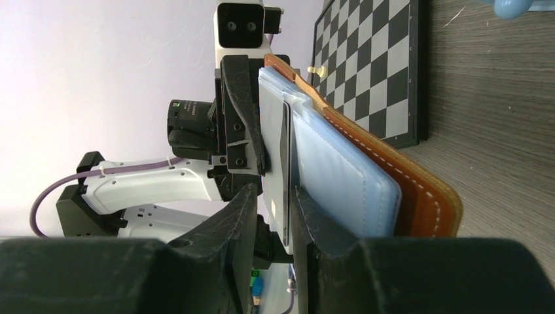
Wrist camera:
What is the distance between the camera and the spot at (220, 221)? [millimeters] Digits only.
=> 92
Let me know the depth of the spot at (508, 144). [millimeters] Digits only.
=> 206
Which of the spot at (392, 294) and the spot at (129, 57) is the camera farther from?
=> spot at (129, 57)
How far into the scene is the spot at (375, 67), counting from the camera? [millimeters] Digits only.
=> 353
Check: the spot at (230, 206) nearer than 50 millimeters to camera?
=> Nope.
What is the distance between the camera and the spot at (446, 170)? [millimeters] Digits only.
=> 257
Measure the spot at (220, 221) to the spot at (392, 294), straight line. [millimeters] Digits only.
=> 70
